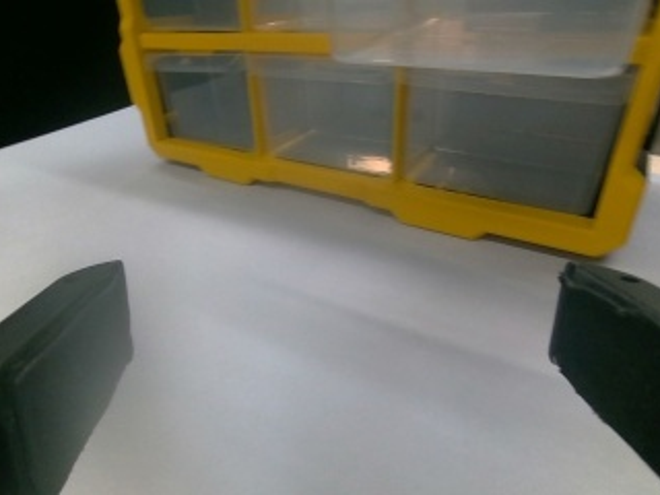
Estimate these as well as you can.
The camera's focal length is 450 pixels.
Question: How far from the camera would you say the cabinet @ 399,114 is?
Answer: 289 mm

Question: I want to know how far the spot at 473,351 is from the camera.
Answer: 213 mm

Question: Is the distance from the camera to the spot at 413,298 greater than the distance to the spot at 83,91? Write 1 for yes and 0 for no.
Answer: 0

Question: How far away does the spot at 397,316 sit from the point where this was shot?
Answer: 235 mm

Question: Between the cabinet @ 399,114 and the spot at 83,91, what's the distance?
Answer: 661 mm

